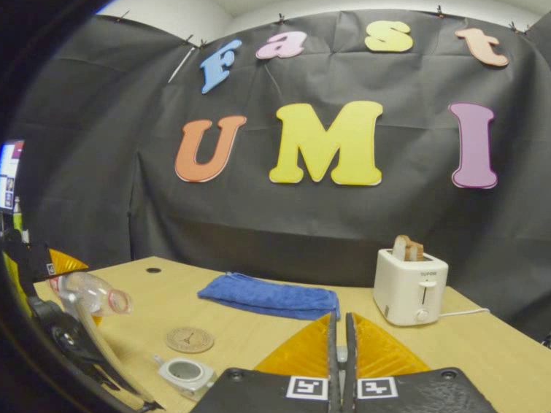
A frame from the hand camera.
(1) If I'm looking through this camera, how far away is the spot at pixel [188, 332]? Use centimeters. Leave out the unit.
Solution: 35.4
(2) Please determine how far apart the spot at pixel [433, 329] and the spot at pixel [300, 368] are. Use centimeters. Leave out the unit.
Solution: 42.2
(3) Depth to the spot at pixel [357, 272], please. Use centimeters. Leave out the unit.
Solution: 59.3
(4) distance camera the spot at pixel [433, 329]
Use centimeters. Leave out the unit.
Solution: 31.9
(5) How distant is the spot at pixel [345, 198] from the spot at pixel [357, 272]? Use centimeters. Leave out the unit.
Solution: 23.7
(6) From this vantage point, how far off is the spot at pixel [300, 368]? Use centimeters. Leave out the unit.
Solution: 7.7
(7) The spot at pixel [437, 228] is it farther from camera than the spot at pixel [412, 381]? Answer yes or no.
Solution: yes
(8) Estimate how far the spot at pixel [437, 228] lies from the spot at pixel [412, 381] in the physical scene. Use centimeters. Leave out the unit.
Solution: 57.4
